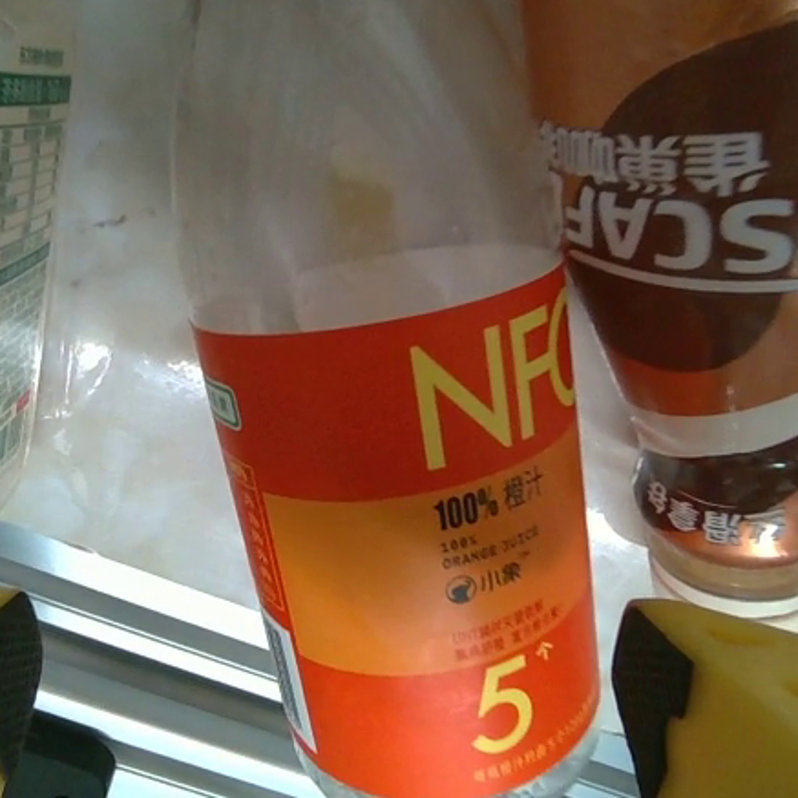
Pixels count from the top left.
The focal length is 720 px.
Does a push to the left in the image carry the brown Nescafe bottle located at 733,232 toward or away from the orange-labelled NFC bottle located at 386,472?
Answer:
Toward
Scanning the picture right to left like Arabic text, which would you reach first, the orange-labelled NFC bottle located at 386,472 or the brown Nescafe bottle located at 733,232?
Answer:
The brown Nescafe bottle
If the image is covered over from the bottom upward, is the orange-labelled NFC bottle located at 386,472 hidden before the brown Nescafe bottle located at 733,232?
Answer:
Yes
